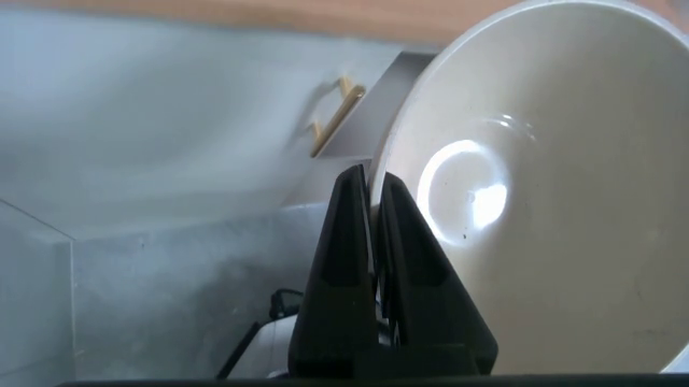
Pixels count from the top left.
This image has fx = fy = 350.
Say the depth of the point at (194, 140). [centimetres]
37.7 centimetres.
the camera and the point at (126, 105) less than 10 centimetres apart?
No.
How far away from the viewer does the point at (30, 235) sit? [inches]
22.1 inches.
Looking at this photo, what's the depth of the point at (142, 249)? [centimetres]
79.5 centimetres.
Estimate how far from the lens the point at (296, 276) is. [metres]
0.923 metres.
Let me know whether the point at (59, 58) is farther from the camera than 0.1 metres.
Yes.
